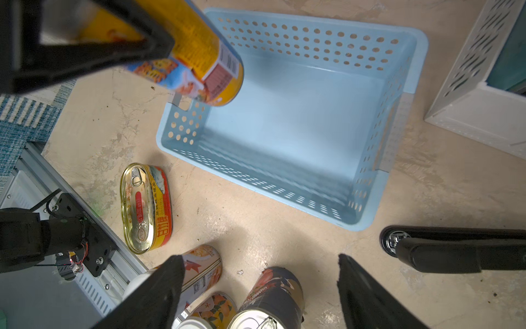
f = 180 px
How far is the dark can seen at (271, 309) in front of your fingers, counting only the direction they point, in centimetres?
Estimated 4.5cm.
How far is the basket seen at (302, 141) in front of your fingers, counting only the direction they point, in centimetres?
Estimated 22.1cm.
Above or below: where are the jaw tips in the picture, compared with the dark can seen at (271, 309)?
The jaw tips appear above the dark can seen at (271, 309) in the picture.
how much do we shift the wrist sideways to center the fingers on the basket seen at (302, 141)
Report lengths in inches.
Approximately 2.6in right.
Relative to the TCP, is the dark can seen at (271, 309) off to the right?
Yep
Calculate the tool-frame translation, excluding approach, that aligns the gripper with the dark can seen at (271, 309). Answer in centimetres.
It's 1.1cm right and 12.3cm down in the gripper's frame.
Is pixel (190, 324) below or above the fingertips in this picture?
In the picture, pixel (190, 324) is below the fingertips.
